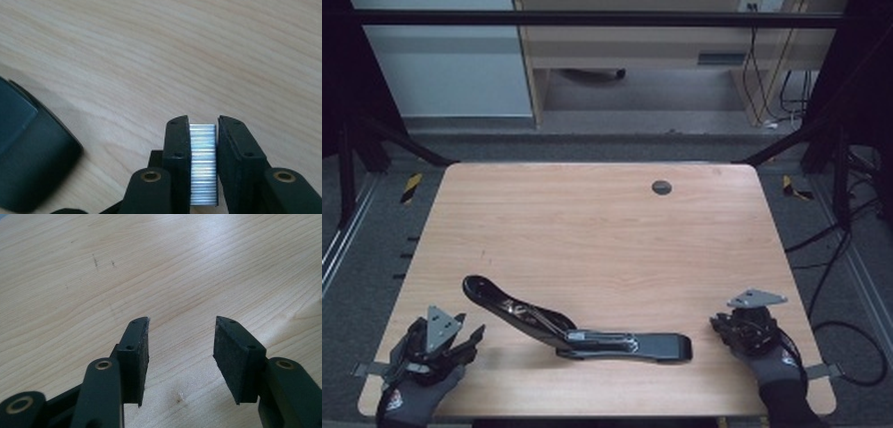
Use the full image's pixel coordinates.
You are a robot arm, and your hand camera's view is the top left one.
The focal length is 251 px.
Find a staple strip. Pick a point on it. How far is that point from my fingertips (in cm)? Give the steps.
Where the fingertips would meet: at (202, 135), depth ≈ 11.2 cm
Staple strip: at (204, 165), depth ≈ 9.7 cm
Ahead = object depth - fingertip depth = 9.7 - 11.2 = -1.5 cm
Right of the fingertips ≈ 0.0 cm
Down from the fingertips ≈ 1.1 cm
Straight-line distance = sqrt(ahead^2 + right^2 + down^2) = sqrt((-1.5)^2 + 0.0^2 + 1.1^2) = 1.9 cm
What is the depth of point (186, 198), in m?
0.077
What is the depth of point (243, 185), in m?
0.074
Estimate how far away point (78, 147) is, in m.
0.122
